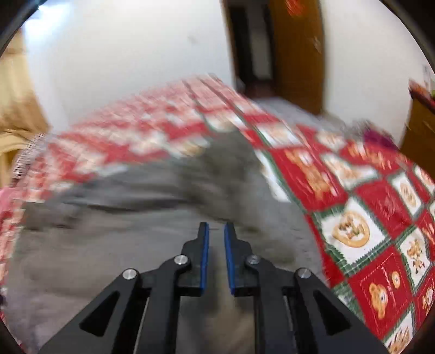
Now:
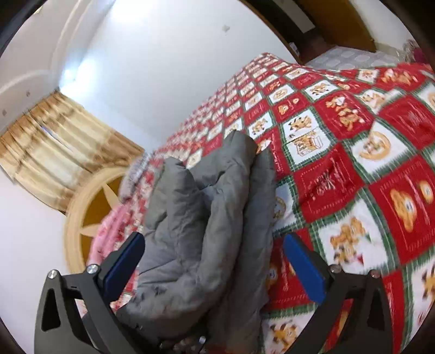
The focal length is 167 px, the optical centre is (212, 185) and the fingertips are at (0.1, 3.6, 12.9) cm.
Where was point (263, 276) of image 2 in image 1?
out of view
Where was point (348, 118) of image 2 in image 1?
[316, 184]
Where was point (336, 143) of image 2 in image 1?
[304, 214]
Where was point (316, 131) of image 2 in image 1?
[275, 187]
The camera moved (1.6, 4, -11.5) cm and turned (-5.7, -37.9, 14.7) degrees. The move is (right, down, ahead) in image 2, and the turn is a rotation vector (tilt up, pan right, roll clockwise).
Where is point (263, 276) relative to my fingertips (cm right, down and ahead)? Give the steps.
Same point in image 1: out of view, so can't triangulate
Estimated depth ≈ 16.0 cm
Right of the camera ≈ 5.7 cm
Down from the camera ≈ 10.1 cm
From the fingertips = (right, down, depth) - fingertips = (5.7, 10.1, 16.0) - (0.1, 3.6, 12.9) = (5.6, 6.5, 3.1) cm
If I closed now, would that point be between the fingertips? no
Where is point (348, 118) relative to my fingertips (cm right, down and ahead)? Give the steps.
Same point in image 1: (316, 184)
Lens distortion: large, but it mostly cancels out here
Without the rotation = (316, 184) rotated by (5.7, 37.9, -14.7) degrees = (656, 58)
Parallax in x = 656 - 348 = 308 px
Pixels from centre = 656 - 212 = 444 px
Depth = (focal length * move right - pixels from centre * move ahead) / parallax = (167 * 1.6 - 444 * (-11.5)) / 308 = (267.2 - (-5106)) / 308 = 5373.2 / 308 = 17.4 cm
Right of the camera ≈ 20.4 cm
Down from the camera ≈ -10.0 cm
From the fingertips = (right, down, depth) - fingertips = (20.4, -10.0, 17.4) - (0.1, 3.6, 12.9) = (20.3, -13.6, 4.5) cm
If I closed now, would that point be between the fingertips? no
